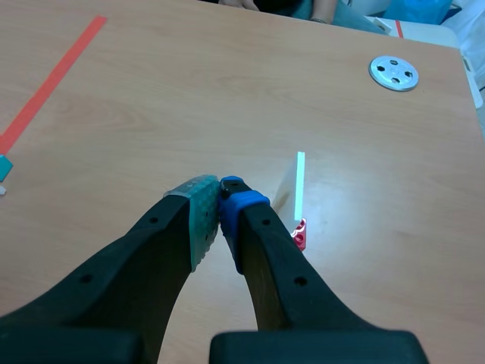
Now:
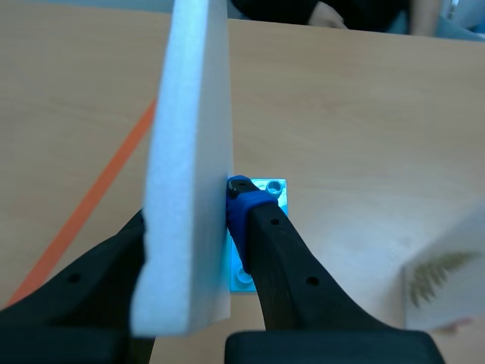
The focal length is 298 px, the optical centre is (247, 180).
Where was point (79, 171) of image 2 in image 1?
out of view
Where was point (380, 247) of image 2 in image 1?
hidden
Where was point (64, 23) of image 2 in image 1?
out of view
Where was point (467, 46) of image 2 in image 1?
[343, 32]
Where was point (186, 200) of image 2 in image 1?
moved
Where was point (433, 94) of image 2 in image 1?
[310, 73]
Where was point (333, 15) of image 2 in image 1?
out of view
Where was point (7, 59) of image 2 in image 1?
out of view
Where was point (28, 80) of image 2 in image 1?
out of view
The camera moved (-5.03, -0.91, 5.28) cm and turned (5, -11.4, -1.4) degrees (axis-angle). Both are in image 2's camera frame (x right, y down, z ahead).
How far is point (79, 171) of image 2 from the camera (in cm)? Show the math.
In image 1: out of view, so can't triangulate
Estimated depth ≈ 35.3 cm
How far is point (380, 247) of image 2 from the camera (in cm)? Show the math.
In image 1: hidden, so can't triangulate
Estimated depth ≈ 26.8 cm
